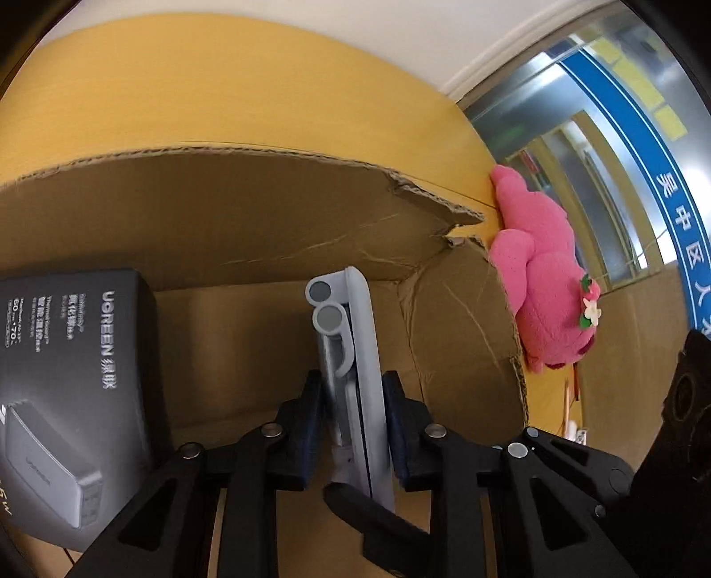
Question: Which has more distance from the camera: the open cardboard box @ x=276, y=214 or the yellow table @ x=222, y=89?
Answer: It's the yellow table.

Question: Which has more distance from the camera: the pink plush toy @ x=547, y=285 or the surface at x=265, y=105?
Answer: It's the pink plush toy @ x=547, y=285.

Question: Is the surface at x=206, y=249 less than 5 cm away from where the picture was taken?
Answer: No.

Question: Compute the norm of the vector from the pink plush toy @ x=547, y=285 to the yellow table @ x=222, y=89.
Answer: I'd say 15.3 in.

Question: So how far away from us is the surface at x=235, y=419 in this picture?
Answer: Somewhere near 4.5 in.

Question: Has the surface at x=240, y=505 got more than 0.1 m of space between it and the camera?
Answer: No.

